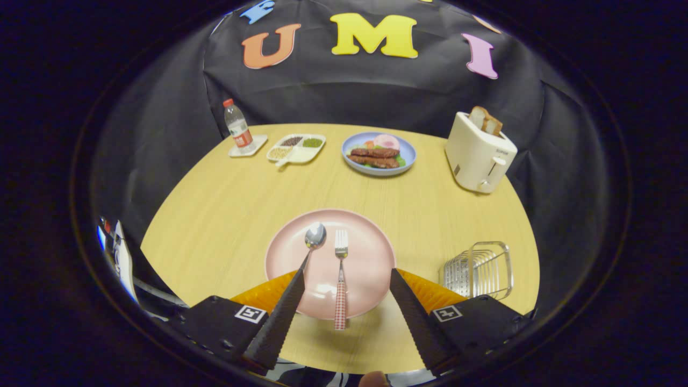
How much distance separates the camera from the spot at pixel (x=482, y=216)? Approximately 0.315 m
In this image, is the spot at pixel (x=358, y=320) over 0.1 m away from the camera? Yes
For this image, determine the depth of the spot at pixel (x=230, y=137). Approximately 0.631 m
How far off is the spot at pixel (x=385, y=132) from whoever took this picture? Approximately 0.574 m
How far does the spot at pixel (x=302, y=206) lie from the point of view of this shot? Approximately 0.347 m
